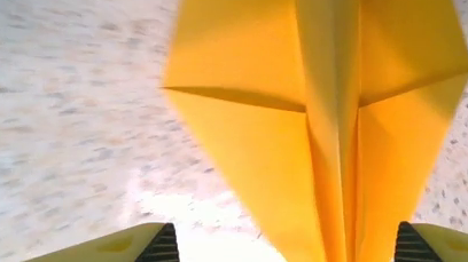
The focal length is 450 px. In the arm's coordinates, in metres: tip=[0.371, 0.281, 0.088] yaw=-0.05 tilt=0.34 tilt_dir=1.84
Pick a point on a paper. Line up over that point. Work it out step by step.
Paper: pixel (318, 69)
Going straight down, the gripper lands at: (308, 145)
Gap right in the image ≈ 0.004 m
Gap up in the image ≈ 0.029 m
Image right, in the arm's axes = (cos(yaw), sin(yaw)) = (cos(-0.05), sin(-0.05)) = (0.999, -0.050)
Image up, in the arm's axes = (-sin(yaw), cos(yaw)) = (0.050, 0.999)
Move = gap right × image right + gap up × image up = 0.004 × (0.999, -0.050) + 0.029 × (0.050, 0.999) = (0.005, 0.029) m
New position = tip + move = (0.371, 0.281) + (0.005, 0.029) = (0.376, 0.310) m
Distance to move = √(0.005² + 0.029²) = 0.029 m
Lined up before the move (within 0.02 m)? 0.029 ≥ 0.02, so no
